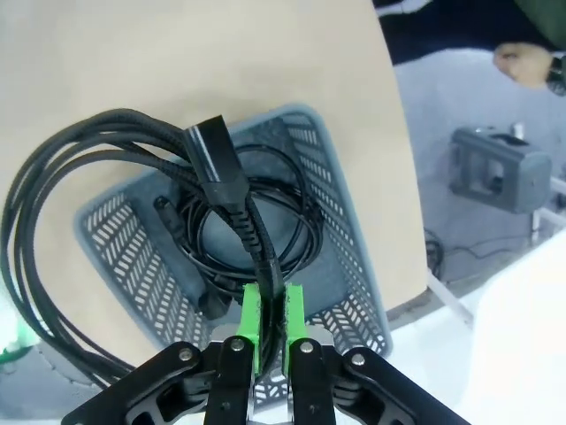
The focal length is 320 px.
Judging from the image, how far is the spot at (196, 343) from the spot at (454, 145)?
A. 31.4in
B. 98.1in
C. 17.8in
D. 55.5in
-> D. 55.5in
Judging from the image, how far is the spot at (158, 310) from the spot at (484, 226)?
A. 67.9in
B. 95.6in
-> A. 67.9in
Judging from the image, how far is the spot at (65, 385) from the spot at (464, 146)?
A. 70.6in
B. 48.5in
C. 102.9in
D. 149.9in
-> C. 102.9in
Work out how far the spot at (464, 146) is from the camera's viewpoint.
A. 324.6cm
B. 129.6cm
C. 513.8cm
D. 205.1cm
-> B. 129.6cm
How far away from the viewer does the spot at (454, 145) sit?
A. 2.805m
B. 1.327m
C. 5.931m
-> B. 1.327m
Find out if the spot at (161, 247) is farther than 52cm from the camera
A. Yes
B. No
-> B. No
